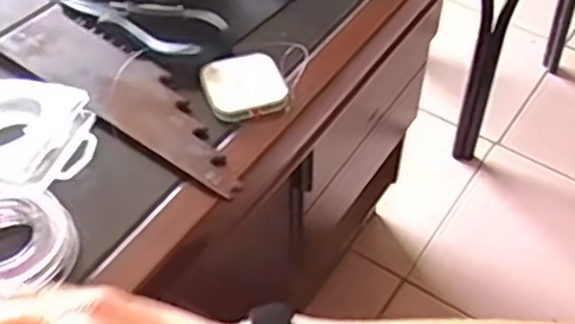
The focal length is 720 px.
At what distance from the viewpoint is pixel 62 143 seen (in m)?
0.449

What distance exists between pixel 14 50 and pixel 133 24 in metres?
0.082

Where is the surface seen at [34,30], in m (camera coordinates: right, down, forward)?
(-0.178, -0.093, 0.525)

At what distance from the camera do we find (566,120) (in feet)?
4.942

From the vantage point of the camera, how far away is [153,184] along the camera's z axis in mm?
460

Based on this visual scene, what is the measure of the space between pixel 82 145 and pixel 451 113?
130.4cm

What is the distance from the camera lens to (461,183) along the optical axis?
1.445 metres

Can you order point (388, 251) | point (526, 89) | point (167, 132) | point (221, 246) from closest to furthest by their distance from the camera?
point (167, 132)
point (221, 246)
point (388, 251)
point (526, 89)

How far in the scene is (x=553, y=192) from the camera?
1.405 metres

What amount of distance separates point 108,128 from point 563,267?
1.078m

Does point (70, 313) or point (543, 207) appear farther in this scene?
point (543, 207)

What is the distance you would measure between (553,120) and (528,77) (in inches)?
6.12

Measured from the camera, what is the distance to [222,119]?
0.488 meters

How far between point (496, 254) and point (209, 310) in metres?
0.532

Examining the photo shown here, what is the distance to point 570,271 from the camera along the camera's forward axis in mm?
1320

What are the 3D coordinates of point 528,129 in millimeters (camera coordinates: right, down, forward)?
(505, -67, 1490)

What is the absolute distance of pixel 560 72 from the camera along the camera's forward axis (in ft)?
5.307

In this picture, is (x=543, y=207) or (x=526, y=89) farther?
(x=526, y=89)

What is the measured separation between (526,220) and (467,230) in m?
0.132

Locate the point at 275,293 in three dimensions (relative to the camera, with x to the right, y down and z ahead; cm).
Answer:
(-1.8, 20.8, 115.0)

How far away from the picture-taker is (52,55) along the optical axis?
511 millimetres

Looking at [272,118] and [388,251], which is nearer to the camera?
[272,118]

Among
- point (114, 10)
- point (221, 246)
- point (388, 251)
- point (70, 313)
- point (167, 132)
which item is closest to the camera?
point (70, 313)
